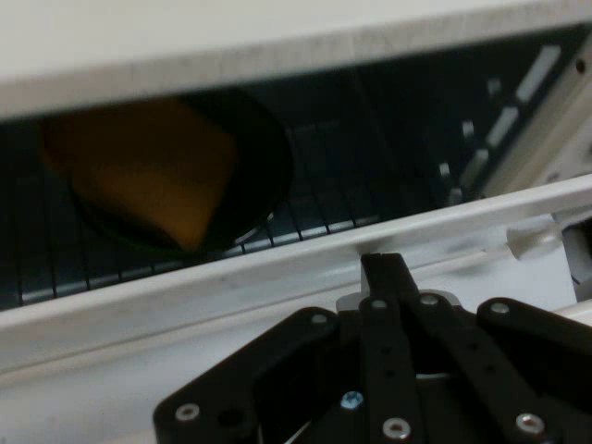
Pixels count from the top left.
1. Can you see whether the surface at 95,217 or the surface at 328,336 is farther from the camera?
the surface at 95,217
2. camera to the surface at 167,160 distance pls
39 centimeters
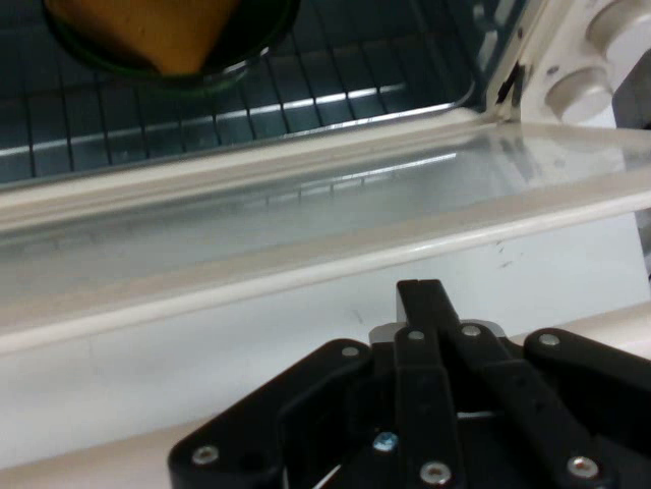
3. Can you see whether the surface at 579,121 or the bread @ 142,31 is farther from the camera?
the surface at 579,121
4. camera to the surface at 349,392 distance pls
13 centimeters
